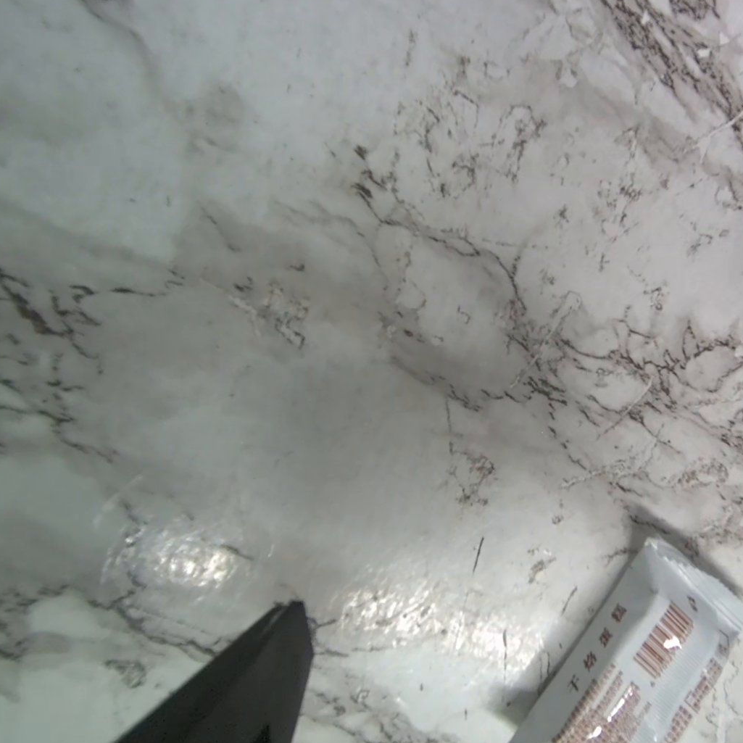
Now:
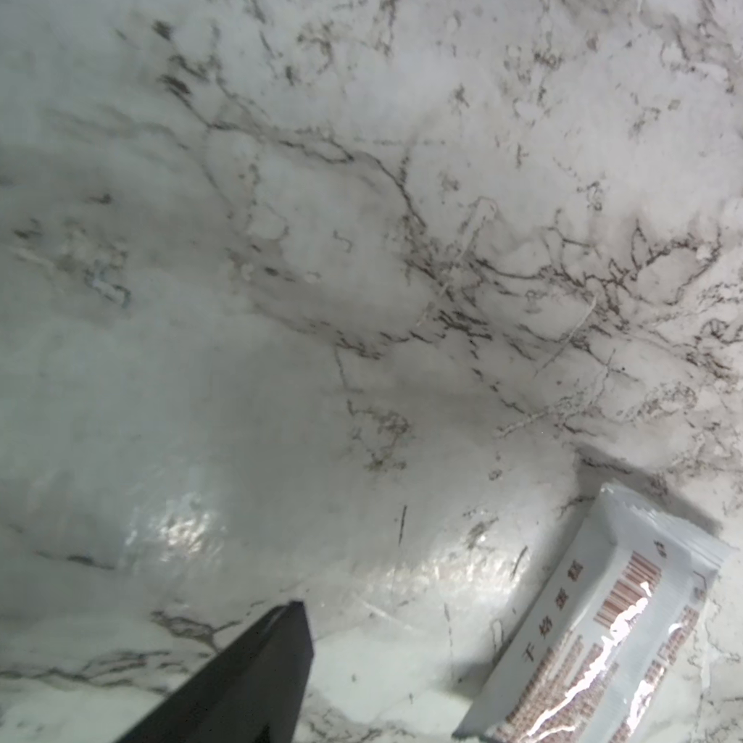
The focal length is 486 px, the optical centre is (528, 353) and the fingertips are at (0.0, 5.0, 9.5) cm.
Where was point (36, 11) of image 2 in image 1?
[280, 134]
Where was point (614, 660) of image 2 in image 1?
[647, 699]
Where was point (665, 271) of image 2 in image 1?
[709, 364]
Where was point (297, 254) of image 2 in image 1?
[429, 322]
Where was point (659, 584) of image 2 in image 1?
[690, 634]
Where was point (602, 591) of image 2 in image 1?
[641, 634]
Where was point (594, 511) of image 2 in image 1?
[637, 562]
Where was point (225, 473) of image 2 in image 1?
[349, 491]
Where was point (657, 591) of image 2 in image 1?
[687, 641]
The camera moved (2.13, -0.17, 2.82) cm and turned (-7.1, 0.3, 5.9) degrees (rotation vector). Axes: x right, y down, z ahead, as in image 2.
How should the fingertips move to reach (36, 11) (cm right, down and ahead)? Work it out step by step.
Match in image 1: (280, 134)
Lens distortion: small
Corrected for the turn = (280, 134) rotated by (7.1, -0.3, -5.9) degrees = (235, 86)
Disparity in x = 235 - 36 = 199 px
Pixels from centre = 235 - 528 = -293 px
Depth = (focal length × move right - pixels from centre × move ahead) / disparity = (486 × 2.13 - (-293) × 2.82) / 199 = (1035.18 - (-826.26)) / 199 = 1861.44 / 199 = 9.4 cm
Right of the camera ≈ -9.5 cm
Down from the camera ≈ -6.2 cm
From the fingertips = (right, down, depth) - fingertips = (-9.5, -6.2, 9.4) - (0.0, 5.0, 9.5) = (-9.5, -11.2, -0.1) cm
If I closed now, would that point be between the fingertips? no
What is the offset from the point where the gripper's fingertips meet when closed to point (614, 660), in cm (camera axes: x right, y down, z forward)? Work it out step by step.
Match in image 1: (647, 699)
Lens distortion: small
Corrected for the turn = (647, 699) rotated by (7.1, -0.3, -5.9) degrees = (665, 602)
Disparity in y = 602 - 660 = -58 px
Pixels from centre = 602 - 353 = 249 px
Depth = (focal length × move down - pixels from centre × move ahead) / disparity = (486 × (-0.17) - 249 × 2.82) / (-58) = (-82.62 - 702.18) / (-58) = -784.8 / (-58) = 13.5 cm
Right of the camera ≈ 2.4 cm
Down from the camera ≈ 8.0 cm
From the fingertips = (right, down, depth) - fingertips = (2.4, 8.0, 13.5) - (0.0, 5.0, 9.5) = (2.4, 3.0, 4.0) cm
If I closed now, would that point be between the fingertips? no
